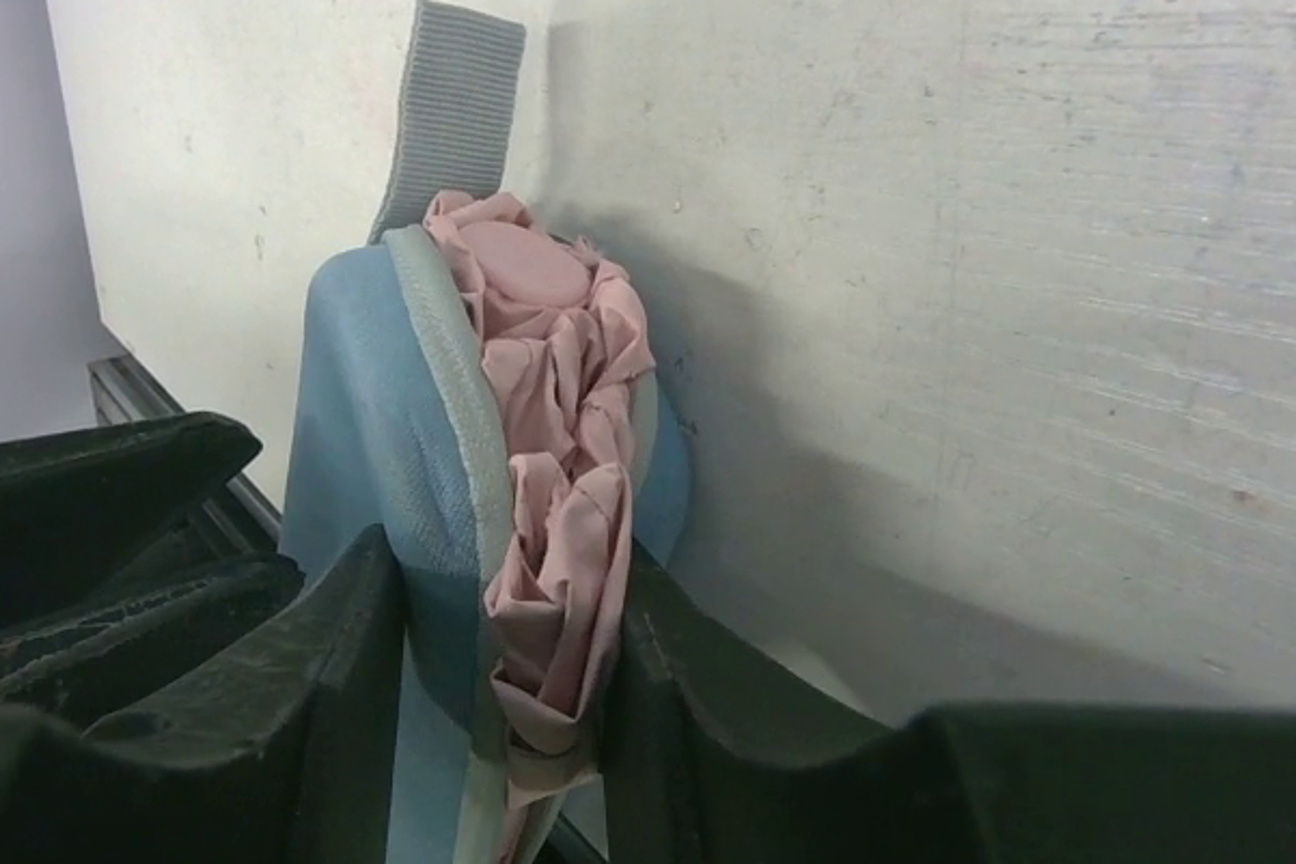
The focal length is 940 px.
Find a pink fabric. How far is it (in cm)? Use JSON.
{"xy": [550, 296], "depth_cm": 13.6}
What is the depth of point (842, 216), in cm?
12.3
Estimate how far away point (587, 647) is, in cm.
11.8
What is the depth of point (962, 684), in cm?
12.3
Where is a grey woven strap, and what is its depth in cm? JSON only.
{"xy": [462, 70], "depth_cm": 15.4}
